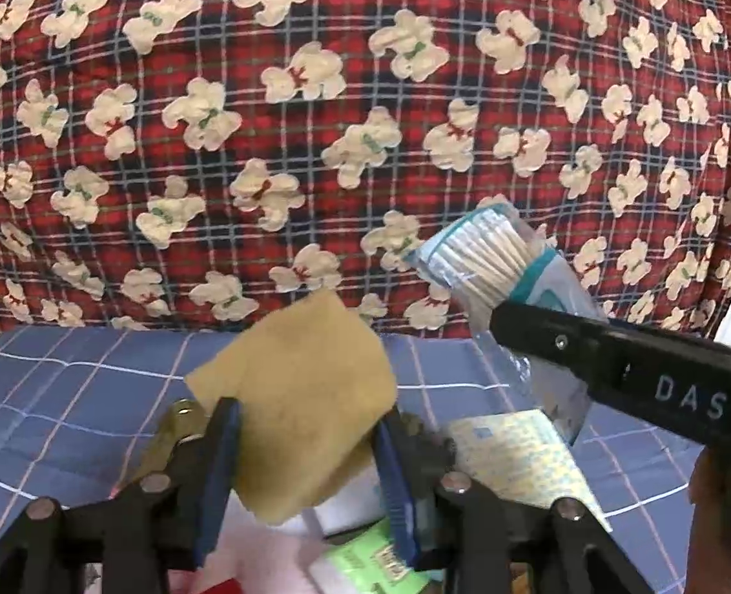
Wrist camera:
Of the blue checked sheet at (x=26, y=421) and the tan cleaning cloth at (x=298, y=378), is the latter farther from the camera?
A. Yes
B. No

B. No

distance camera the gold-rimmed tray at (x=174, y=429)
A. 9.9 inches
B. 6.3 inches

A. 9.9 inches

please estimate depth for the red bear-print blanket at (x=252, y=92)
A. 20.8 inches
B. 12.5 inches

B. 12.5 inches

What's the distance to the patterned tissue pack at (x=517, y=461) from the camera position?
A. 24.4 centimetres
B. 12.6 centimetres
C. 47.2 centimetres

A. 24.4 centimetres

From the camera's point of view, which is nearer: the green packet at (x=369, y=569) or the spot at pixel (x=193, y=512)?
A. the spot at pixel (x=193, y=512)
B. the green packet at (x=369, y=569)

A. the spot at pixel (x=193, y=512)

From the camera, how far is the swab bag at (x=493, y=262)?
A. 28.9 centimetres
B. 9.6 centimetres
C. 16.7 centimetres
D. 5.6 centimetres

C. 16.7 centimetres

